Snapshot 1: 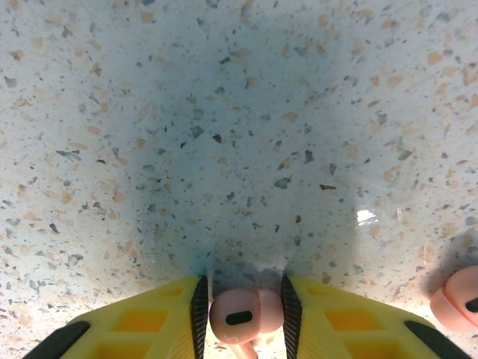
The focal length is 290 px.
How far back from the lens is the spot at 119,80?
0.073 m
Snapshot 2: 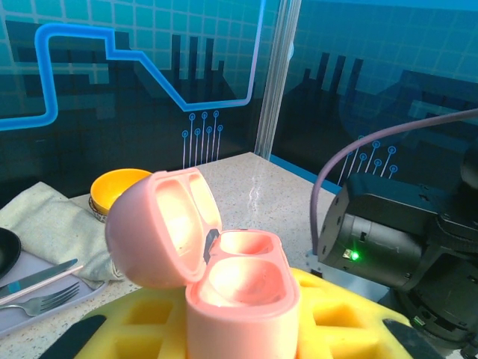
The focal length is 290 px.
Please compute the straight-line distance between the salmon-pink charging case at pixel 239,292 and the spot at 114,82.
0.551 m
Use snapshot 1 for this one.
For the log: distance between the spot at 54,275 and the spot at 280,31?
0.102 m
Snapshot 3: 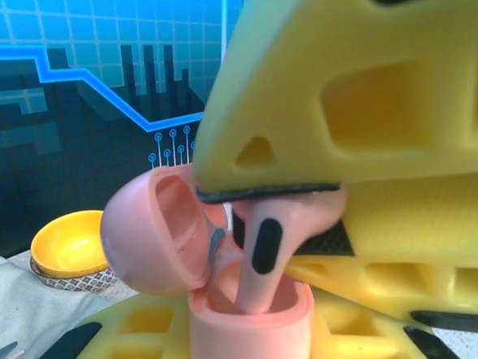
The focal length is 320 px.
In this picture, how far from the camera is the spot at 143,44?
0.551 m
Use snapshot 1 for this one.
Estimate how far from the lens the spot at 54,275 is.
0.097 m
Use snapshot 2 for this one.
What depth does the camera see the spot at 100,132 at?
0.543 m
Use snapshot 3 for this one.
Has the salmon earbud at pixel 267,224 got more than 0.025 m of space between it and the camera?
yes
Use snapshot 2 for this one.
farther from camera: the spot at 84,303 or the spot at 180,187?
the spot at 84,303
